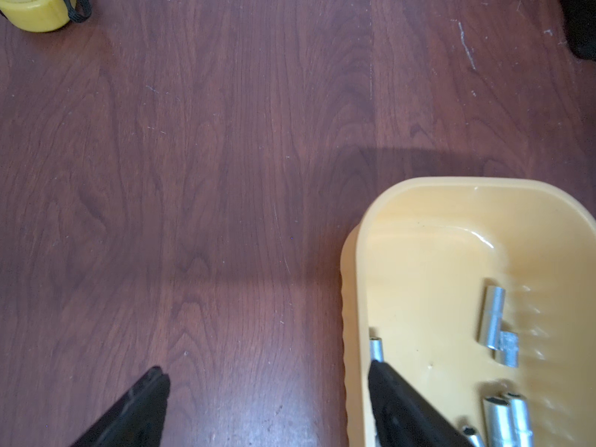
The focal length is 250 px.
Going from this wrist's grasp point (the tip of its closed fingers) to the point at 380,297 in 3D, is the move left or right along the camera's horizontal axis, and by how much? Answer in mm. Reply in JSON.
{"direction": "right", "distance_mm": 77}

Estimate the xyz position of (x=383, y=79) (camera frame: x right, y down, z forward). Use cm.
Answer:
(8.3, -13.3, 25.7)

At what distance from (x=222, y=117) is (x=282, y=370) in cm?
20.9

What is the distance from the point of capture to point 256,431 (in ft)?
0.609

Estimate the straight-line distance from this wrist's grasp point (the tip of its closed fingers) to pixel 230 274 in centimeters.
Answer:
11.7

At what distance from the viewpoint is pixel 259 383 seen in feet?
0.627

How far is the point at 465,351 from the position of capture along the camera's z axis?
21.9 cm

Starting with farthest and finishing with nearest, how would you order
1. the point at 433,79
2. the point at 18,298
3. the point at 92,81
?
the point at 433,79, the point at 92,81, the point at 18,298

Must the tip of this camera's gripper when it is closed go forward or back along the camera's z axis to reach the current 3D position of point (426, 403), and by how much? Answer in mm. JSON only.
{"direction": "back", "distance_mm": 21}

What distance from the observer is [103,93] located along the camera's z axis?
20.9 centimetres

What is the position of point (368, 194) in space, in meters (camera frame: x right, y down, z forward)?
(0.062, -0.024, 0.233)

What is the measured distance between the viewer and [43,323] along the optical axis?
17.1 centimetres

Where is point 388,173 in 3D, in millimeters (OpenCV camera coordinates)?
(81, -43, 240)

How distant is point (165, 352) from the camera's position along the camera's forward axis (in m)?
0.183

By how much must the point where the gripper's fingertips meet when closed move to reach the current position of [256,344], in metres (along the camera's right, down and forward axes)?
(-0.024, 0.038, 0.101)

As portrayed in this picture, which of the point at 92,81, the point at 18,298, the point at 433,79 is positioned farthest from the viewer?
the point at 433,79

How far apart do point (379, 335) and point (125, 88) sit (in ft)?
0.978

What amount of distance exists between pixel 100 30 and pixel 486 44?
0.385 metres

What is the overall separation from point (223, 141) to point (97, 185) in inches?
4.37

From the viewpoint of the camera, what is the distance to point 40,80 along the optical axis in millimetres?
201

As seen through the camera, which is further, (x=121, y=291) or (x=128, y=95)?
(x=128, y=95)

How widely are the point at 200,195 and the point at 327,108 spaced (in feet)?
0.460

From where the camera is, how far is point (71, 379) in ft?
0.554

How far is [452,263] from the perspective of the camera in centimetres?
23.1

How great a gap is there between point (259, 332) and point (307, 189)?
12.0 cm

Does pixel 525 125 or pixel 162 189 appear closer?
pixel 162 189
